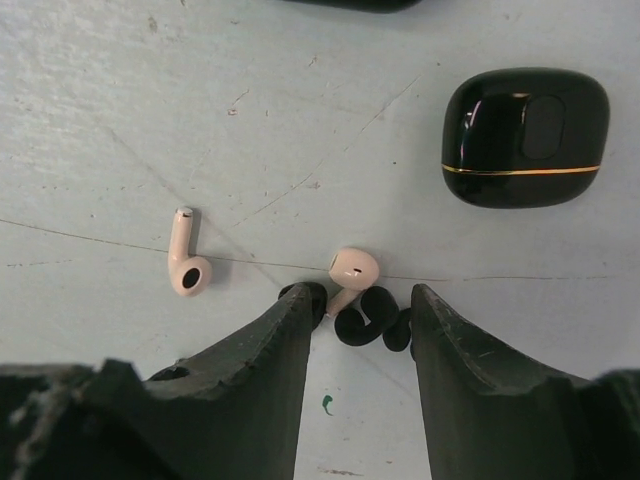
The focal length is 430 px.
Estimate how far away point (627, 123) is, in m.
0.156
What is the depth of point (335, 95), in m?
0.142
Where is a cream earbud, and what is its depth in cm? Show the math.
Location: (190, 269)
Endpoints: (173, 222), (197, 293)
Span in pixels = √((197 - 173)² + (293 - 222)²) = 75 px
Physical span ≈ 2.6 cm
Depth = focal length · physical span / span in pixels = 430 · 2.6 / 75 = 14.9 cm
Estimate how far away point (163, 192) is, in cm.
14.9
